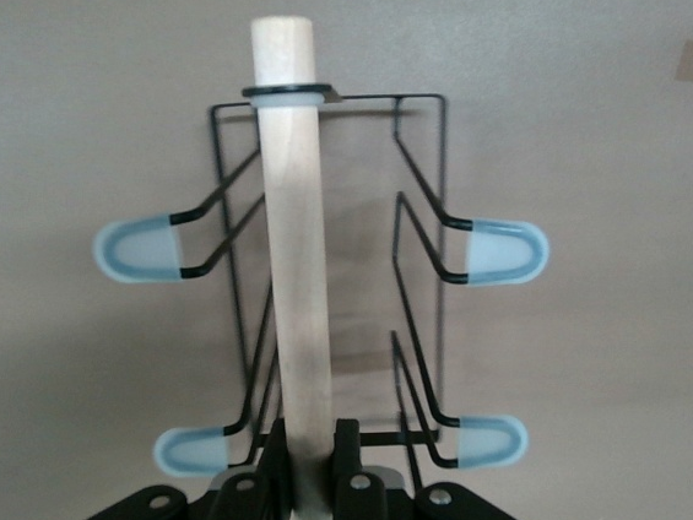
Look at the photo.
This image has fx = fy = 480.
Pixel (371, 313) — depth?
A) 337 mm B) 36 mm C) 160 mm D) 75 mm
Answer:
A
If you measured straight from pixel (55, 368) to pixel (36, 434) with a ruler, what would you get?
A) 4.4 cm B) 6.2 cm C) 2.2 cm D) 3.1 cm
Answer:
B
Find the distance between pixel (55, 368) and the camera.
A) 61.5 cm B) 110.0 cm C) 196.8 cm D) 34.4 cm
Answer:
D
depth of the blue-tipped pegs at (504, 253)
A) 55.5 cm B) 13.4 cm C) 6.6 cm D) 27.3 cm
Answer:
B
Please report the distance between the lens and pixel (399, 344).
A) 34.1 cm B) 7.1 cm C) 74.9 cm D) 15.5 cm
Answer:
A
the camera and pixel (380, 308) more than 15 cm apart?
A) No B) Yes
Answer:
B
